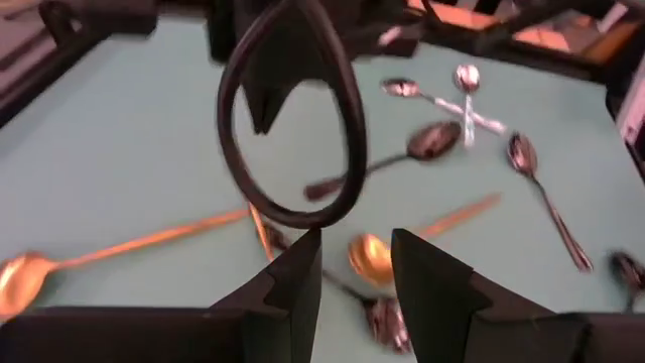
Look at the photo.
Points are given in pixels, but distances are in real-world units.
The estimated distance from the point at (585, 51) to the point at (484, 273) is 48.9 cm.
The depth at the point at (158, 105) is 37.2 cm.
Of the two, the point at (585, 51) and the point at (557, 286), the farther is the point at (585, 51).
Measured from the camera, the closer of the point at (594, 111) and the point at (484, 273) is the point at (484, 273).
